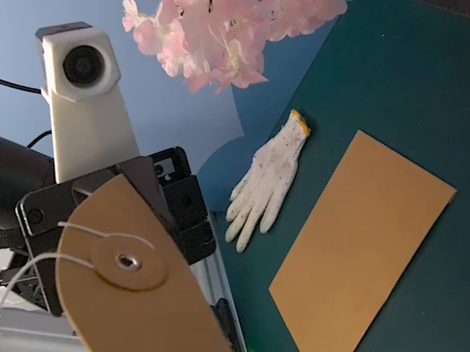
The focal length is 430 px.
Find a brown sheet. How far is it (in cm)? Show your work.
Location: (383, 198)
Edges: (294, 338), (408, 160)
Apparent size = √((408 - 294)² + (338 - 160)²) = 211 px
Physical size ≈ 23.4 cm
Depth = focal length × physical size / apparent size = 430 × 23.4 / 211 = 47.7 cm
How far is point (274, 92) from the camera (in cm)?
78.4
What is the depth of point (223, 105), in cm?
80.5
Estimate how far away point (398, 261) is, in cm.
42.6
